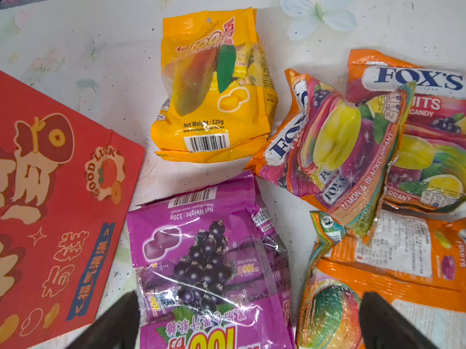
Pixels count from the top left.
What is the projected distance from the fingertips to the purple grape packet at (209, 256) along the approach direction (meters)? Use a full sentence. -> Ignoring sideways offset, the purple grape packet at (209, 256) is ahead of the fingertips along the gripper's pointing direction by 0.102m.
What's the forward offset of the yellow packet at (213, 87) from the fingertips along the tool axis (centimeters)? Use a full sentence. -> Projected onto the approach axis, the distance from the fingertips to the yellow packet at (213, 87) comes to 20.9cm.
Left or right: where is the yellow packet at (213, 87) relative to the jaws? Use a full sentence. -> Relative to my fingers, the yellow packet at (213, 87) is on my left.
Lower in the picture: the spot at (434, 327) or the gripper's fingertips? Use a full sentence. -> The spot at (434, 327) is lower in the picture.
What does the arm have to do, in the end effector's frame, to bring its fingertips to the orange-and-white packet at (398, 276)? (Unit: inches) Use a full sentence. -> Measured from the fingertips in the gripper frame, the orange-and-white packet at (398, 276) lies 5.0in to the right, 3.1in down and 3.1in forward.
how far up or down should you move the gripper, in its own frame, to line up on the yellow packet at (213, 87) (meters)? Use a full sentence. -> The gripper's vertical error to the yellow packet at (213, 87), expressed in its own frame, is 0.041m up.
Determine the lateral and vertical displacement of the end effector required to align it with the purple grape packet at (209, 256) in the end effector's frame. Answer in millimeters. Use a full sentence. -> The in-plane displacement from the gripper axis to the purple grape packet at (209, 256) amounts to 34mm to the left and 80mm down.
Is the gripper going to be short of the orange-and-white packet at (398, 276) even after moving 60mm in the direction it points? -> Yes
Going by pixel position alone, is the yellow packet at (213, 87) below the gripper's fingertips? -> No.
